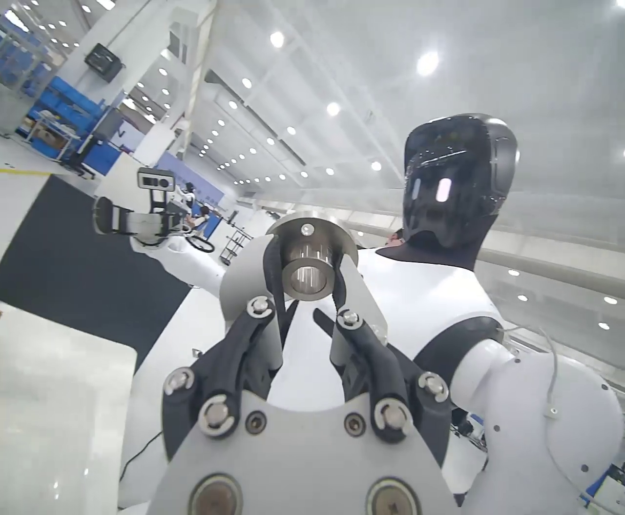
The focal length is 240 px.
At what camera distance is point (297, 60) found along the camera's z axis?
18.822 ft

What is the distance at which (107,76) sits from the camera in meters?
4.744

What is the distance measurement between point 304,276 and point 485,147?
367 millimetres

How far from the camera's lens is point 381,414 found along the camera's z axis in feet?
0.199

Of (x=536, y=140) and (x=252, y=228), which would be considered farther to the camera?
(x=252, y=228)

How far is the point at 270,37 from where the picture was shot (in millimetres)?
5544

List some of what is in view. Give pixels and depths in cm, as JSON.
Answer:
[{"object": "round metal flanged hub", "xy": [307, 266], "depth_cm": 12.9}]

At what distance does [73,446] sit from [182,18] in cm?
834.1

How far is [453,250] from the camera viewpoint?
38.8cm

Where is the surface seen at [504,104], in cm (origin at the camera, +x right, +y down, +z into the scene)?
(379.2, -297.1, 407.8)

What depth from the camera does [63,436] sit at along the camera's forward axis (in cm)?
34.5

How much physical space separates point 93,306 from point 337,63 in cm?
669.9

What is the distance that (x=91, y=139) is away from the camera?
16.656ft

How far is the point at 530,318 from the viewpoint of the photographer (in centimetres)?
717.7

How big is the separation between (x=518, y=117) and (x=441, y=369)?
6.229 metres

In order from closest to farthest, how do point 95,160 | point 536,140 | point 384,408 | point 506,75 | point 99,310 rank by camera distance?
1. point 384,408
2. point 99,310
3. point 506,75
4. point 536,140
5. point 95,160

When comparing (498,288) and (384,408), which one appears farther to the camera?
(498,288)

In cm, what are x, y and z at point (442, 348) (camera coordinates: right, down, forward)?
(16.6, 10.5, 27.4)
